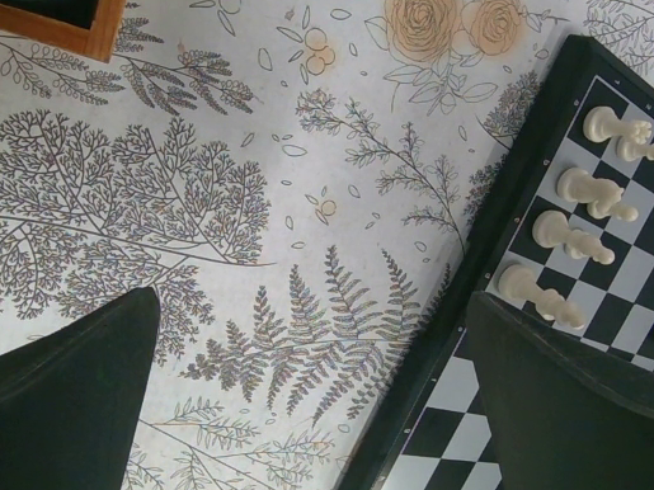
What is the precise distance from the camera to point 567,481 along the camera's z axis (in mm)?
92

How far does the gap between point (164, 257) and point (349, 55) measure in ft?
0.367

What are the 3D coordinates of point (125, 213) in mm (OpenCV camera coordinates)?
(-77, -12, 208)

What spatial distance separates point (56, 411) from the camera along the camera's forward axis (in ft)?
0.296

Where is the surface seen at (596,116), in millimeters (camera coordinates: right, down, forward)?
(133, -64, 268)

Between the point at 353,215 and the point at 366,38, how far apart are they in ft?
0.253

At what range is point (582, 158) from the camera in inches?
10.97

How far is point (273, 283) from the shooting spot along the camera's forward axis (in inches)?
9.72

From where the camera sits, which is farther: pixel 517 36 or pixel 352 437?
pixel 352 437

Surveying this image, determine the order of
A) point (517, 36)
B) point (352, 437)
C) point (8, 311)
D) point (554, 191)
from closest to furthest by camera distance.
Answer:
point (8, 311) < point (517, 36) < point (554, 191) < point (352, 437)

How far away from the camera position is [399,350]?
29.6 cm

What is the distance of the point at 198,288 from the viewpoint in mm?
232

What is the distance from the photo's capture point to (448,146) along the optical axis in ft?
0.857

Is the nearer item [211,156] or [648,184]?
[211,156]

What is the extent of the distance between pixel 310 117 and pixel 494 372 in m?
0.136

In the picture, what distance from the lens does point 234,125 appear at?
0.699ft

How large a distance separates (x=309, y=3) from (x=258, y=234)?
0.313 feet

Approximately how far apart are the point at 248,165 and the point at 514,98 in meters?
0.139

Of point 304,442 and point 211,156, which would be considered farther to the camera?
point 304,442

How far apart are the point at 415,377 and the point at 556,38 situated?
186 millimetres

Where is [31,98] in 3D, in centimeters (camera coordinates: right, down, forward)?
(-9.9, -4.9, 18.0)

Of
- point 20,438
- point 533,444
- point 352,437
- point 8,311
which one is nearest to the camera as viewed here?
point 20,438

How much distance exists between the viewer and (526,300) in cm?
28.7
